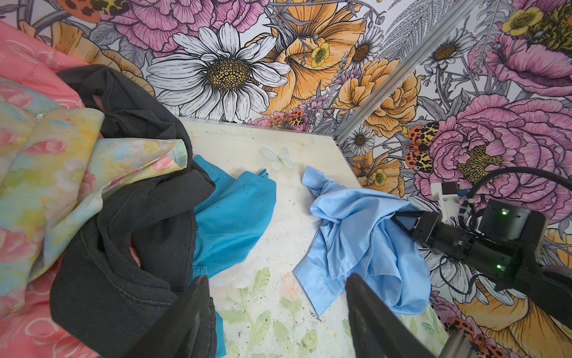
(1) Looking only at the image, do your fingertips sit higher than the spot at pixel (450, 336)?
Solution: yes
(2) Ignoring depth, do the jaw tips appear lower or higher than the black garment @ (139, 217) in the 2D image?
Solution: lower
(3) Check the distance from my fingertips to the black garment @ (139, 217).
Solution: approx. 20.7 centimetres
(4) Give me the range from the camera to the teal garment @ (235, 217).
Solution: approx. 40.5 centimetres
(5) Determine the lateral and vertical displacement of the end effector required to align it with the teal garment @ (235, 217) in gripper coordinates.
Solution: 8.3 centimetres left and 16.9 centimetres down
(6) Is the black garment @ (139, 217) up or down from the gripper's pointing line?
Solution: down
